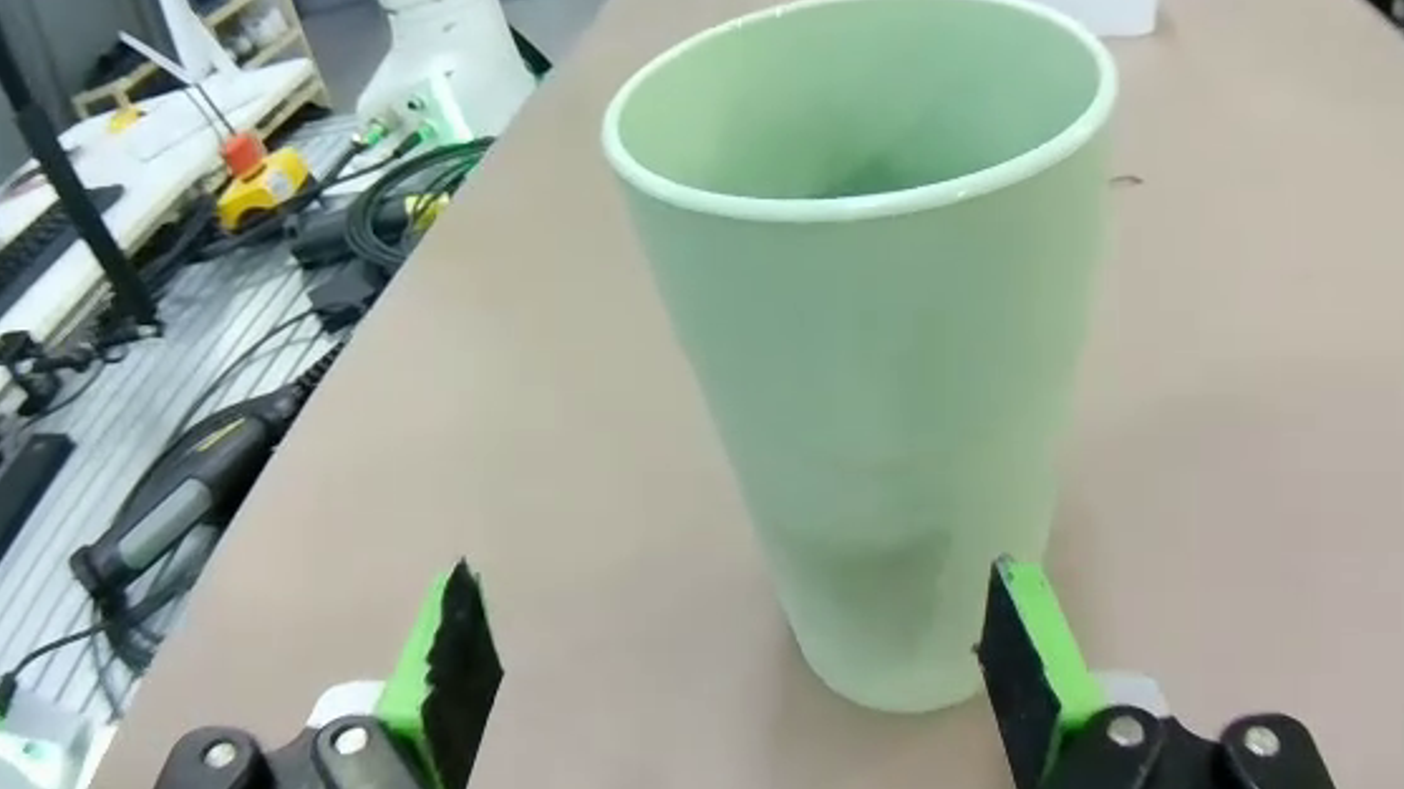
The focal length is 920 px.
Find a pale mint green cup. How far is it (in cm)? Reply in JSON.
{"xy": [926, 233], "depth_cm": 11.9}
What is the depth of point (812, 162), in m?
0.201
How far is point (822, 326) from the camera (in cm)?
13.0
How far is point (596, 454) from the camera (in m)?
0.316
